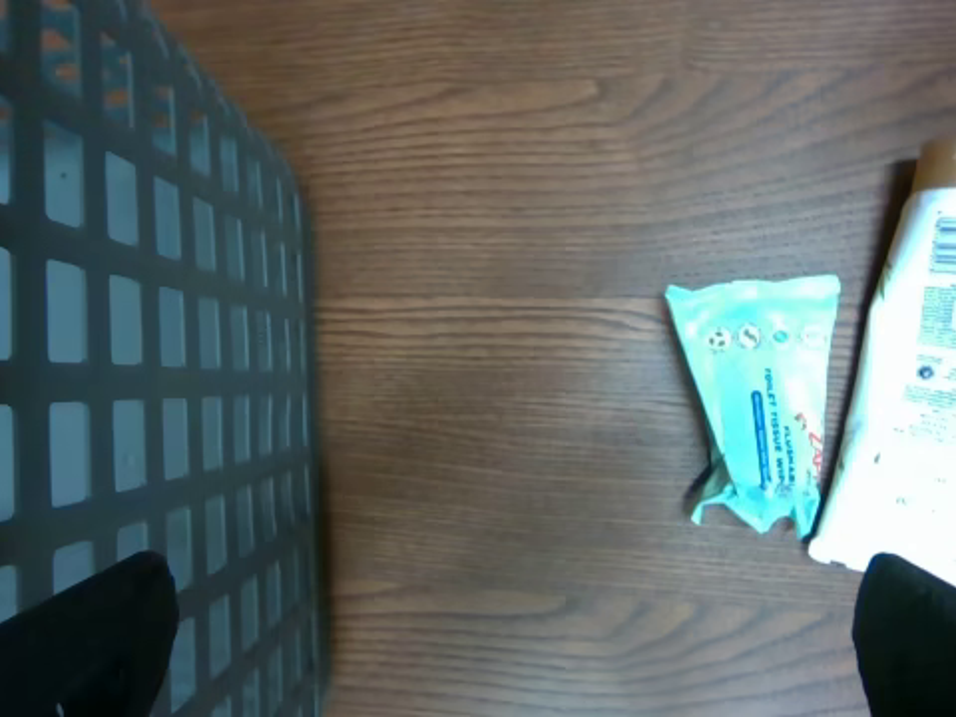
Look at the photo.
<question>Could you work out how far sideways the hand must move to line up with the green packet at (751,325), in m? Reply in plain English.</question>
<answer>Lining my fingers up with the green packet at (751,325) takes a sideways move of 0.12m to the right.</answer>
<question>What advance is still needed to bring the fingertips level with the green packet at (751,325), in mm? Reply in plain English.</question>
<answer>Measured along the approach axis, the fingertips are short of the green packet at (751,325) by 229mm.</answer>
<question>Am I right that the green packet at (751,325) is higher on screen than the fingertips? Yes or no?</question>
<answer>Yes.</answer>
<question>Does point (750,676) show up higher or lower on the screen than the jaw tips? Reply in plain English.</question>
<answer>In the image, point (750,676) appears lower than the jaw tips.</answer>
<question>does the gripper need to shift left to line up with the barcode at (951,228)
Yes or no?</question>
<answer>no</answer>
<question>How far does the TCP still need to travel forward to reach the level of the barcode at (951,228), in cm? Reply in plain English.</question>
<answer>Looking down the gripper's axis, the fingertips are behind the barcode at (951,228) by 22cm.</answer>
